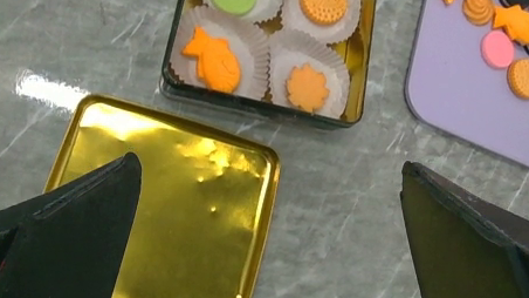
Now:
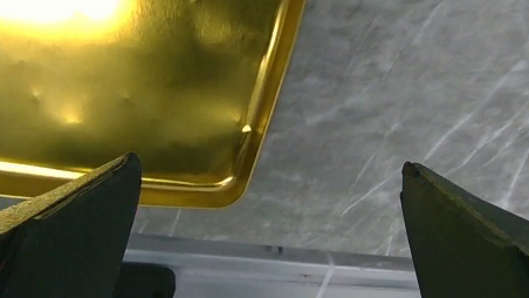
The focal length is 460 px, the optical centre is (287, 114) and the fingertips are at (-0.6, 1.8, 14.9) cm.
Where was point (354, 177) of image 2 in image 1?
out of view
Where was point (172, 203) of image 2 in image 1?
out of view
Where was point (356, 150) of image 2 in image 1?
out of view
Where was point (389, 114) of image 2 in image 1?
[330, 289]
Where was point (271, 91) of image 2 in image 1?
[254, 269]
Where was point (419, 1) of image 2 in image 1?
[336, 214]
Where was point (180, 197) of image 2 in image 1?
out of view
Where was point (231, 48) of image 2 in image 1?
[231, 240]
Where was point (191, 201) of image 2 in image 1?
out of view
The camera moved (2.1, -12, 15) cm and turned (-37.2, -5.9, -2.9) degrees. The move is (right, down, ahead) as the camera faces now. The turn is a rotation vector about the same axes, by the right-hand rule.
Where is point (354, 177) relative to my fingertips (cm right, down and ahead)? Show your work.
In image 1: out of view, so can't triangulate
Depth by eye ≈ 28.9 cm
Right of the camera = (x − centre x) × depth ÷ focal length = (354 − 287) × 28.9 ÷ 460 = 4.2 cm
Down from the camera = (y − centre y) × depth ÷ focal length = (177 − 114) × 28.9 ÷ 460 = 4.0 cm
Offset = (right, down, depth) − fingertips = (4.2, 4.0, 28.9) − (-0.6, 1.8, 14.9) = (4.8, 2.2, 14.0) cm
Between the fingers? no
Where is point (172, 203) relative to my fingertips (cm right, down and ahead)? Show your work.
In image 1: out of view, so can't triangulate
Depth by eye ≈ 24.8 cm
Right of the camera = (x − centre x) × depth ÷ focal length = (172 − 287) × 24.8 ÷ 460 = -6.2 cm
Down from the camera = (y − centre y) × depth ÷ focal length = (203 − 114) × 24.8 ÷ 460 = 4.8 cm
Offset = (right, down, depth) − fingertips = (-6.2, 4.8, 24.8) − (-0.6, 1.8, 14.9) = (-5.6, 3.0, 9.9) cm
Between the fingers? no
